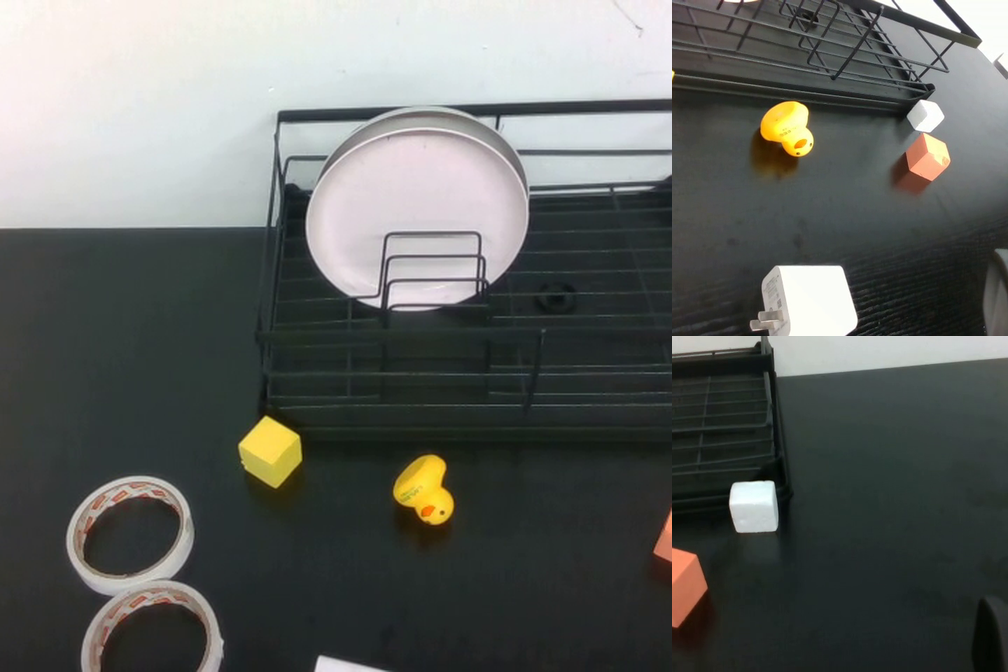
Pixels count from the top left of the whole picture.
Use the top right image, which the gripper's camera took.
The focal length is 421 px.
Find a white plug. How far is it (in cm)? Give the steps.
Pixel: (805, 300)
Edges: (763, 300), (853, 300)
Apparent size = 853 − 763 = 90 px
Actual size ≈ 6.0 cm
Depth = focal length × actual size ÷ apparent size = 421 × 6.0 ÷ 90 = 28.1 cm
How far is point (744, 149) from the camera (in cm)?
37.4
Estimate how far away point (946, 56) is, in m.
0.905
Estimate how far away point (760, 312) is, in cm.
26.2
